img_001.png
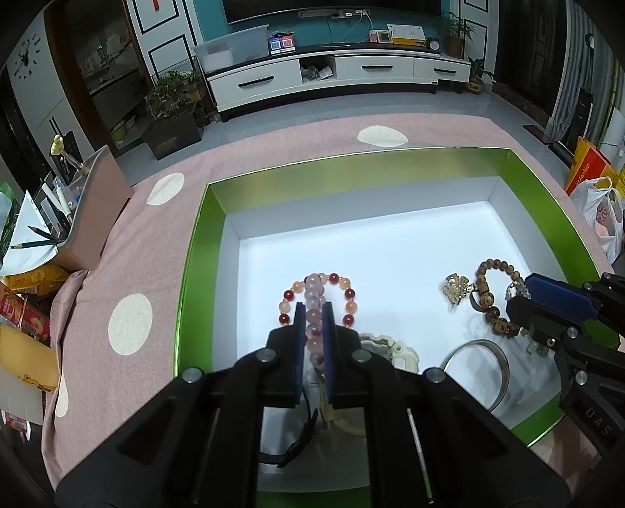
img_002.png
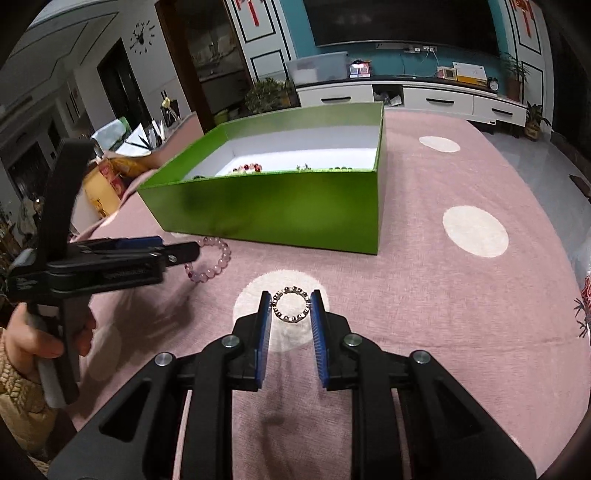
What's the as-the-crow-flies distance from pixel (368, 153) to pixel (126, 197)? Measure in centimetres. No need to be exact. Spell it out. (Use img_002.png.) Fifty-four centimetres.
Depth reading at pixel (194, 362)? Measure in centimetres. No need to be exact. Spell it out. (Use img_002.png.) Seven centimetres.
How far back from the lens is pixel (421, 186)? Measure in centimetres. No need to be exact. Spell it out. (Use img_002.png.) Twenty-two centimetres.
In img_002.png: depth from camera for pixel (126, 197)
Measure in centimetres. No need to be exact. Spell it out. Forty-five centimetres.
